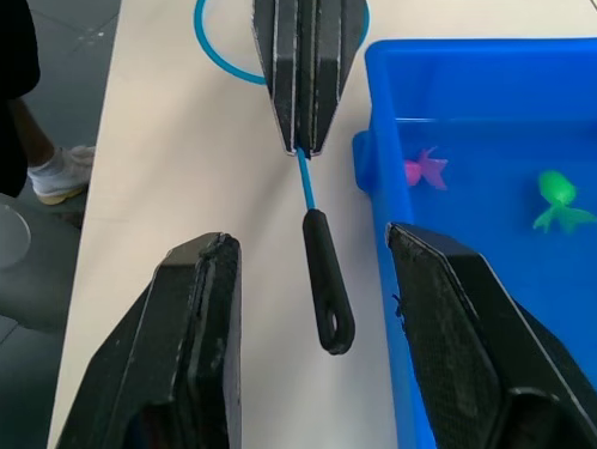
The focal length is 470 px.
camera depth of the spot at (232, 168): 31.7 centimeters.
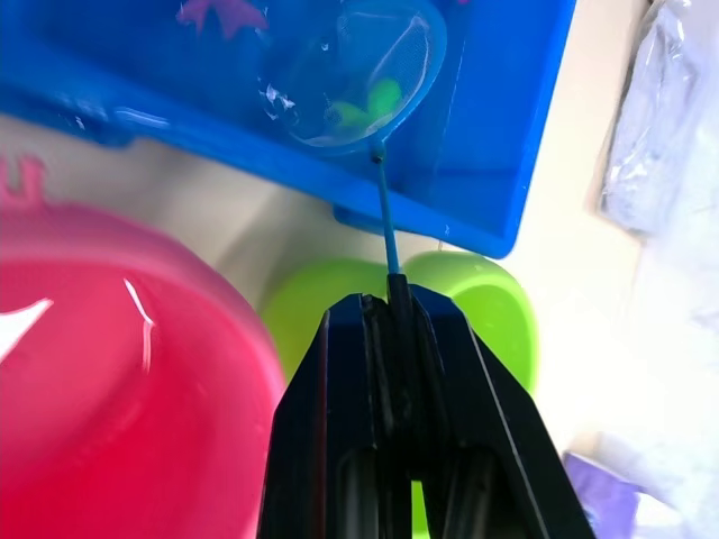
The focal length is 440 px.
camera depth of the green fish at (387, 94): 16.5 centimeters.
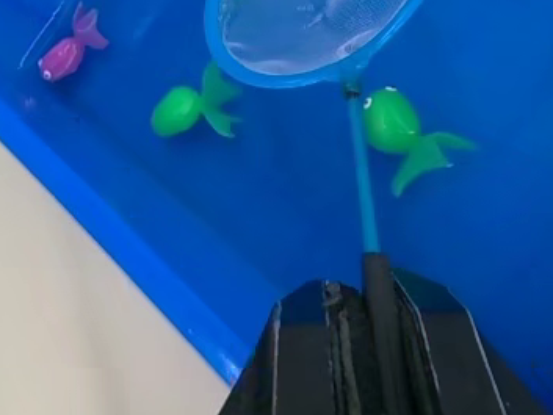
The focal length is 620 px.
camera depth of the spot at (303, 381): 6.4 centimeters.
